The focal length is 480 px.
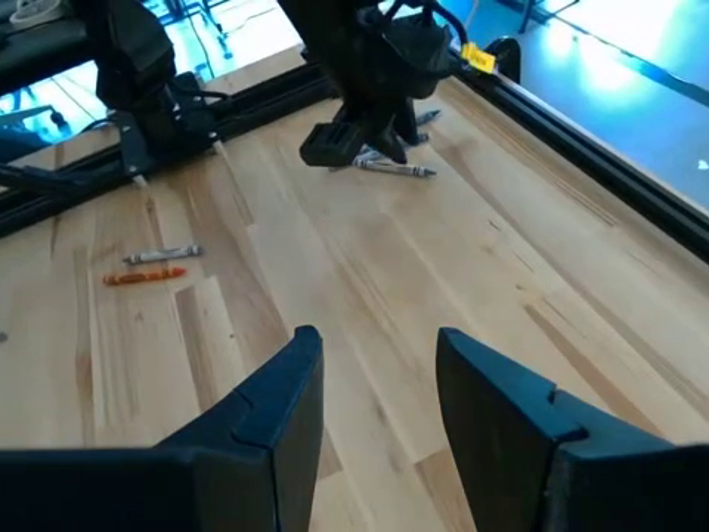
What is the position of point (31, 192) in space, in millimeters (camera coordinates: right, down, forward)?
(-409, -93, 591)

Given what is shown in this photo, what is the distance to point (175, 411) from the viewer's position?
0.383 m

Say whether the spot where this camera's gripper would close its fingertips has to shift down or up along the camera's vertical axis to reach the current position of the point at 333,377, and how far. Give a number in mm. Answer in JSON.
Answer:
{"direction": "down", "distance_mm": 69}

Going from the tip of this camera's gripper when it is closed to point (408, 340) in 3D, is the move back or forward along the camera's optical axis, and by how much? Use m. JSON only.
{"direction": "forward", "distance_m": 0.276}

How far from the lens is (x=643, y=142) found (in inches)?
68.46

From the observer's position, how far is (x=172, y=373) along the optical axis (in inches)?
16.01

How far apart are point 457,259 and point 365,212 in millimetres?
112

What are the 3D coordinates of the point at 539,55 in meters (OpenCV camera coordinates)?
(0.855, -0.974, 2.226)

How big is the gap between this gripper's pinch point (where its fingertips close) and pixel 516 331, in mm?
289

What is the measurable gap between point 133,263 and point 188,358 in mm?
152

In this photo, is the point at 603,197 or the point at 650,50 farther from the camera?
the point at 650,50

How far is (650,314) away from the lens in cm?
36.0

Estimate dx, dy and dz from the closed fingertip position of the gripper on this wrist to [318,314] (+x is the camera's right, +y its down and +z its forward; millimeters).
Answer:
(-39, 23, 309)

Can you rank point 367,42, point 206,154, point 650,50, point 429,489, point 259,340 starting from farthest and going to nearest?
point 650,50, point 206,154, point 259,340, point 367,42, point 429,489

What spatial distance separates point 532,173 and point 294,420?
46.3 cm

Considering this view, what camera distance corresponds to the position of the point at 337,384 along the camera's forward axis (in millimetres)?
372

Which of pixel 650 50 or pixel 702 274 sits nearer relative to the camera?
pixel 702 274

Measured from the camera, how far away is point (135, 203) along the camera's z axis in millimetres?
574

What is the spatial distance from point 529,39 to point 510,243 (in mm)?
2303

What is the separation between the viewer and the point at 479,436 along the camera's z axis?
82mm

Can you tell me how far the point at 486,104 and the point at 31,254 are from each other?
22.15 inches

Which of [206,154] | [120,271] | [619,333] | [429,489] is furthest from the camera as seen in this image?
[206,154]

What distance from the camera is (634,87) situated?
1949 mm

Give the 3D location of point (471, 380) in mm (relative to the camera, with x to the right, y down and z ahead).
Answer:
(20, 20, 84)

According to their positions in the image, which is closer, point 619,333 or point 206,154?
point 619,333

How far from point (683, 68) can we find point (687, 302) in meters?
2.092

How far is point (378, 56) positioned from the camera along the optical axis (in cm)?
39.2
